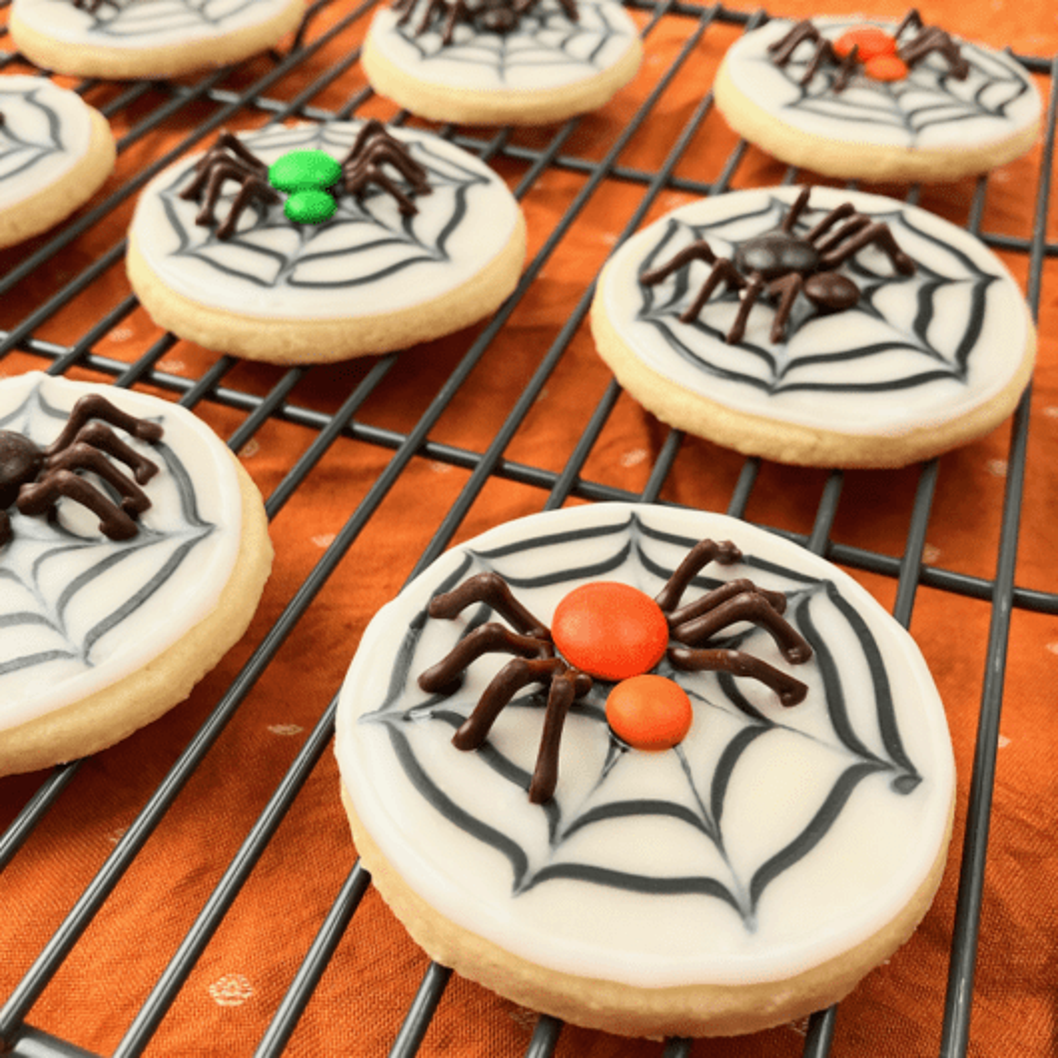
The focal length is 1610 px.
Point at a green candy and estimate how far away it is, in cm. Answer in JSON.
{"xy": [304, 170], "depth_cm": 28.1}
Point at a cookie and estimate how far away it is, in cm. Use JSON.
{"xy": [647, 773], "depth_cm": 19.2}
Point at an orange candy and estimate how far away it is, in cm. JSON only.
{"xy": [609, 629], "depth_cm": 19.6}
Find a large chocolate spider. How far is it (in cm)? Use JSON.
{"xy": [611, 647], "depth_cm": 19.6}
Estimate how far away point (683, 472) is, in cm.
27.8
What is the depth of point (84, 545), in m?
0.218
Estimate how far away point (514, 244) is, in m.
0.285
